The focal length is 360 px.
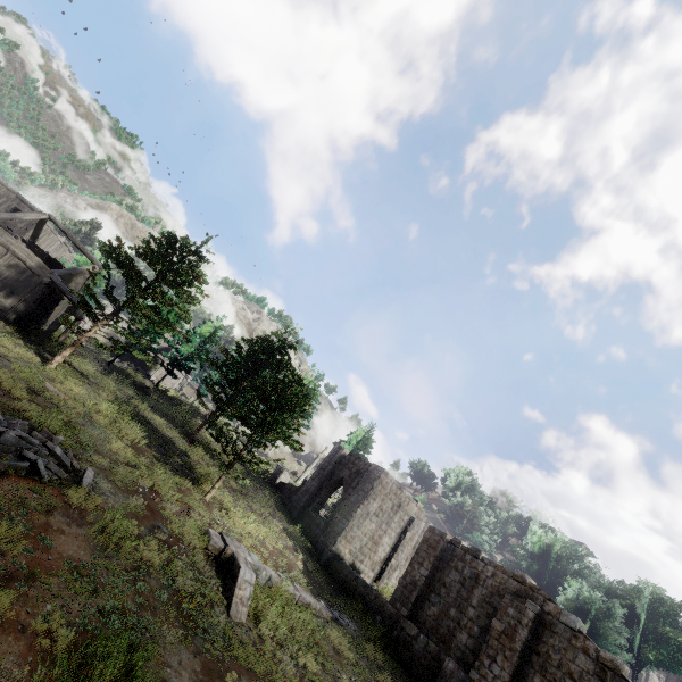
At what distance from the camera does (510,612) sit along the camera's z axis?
14515 millimetres

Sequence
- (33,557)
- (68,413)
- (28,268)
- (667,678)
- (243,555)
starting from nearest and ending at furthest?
(33,557) < (243,555) < (68,413) < (28,268) < (667,678)

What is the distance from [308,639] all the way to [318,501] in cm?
1368

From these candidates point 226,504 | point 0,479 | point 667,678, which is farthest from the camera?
point 667,678

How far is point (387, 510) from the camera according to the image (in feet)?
81.2

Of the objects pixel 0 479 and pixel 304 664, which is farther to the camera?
pixel 304 664

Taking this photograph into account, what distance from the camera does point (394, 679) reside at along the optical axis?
45.4 feet

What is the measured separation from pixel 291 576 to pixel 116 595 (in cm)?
1034

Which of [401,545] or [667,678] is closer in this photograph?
[401,545]

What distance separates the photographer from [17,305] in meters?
21.6

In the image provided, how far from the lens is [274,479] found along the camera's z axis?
30.3 meters

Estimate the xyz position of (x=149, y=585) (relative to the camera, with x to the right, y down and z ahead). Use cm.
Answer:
(-498, 638, 928)

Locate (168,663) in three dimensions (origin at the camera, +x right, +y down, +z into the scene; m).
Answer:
(-3.77, 7.06, 7.78)

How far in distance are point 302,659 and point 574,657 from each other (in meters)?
9.69

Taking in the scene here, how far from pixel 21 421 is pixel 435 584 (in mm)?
18509

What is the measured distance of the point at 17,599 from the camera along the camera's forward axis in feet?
21.3

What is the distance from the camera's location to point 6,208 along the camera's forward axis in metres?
33.7

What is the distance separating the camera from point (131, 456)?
1575 centimetres

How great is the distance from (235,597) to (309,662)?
2.98 metres

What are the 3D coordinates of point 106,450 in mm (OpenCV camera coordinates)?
(-9618, 4526, 14704)

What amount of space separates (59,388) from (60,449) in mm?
6438

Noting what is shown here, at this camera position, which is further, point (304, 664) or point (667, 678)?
point (667, 678)

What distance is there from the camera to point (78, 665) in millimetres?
6381
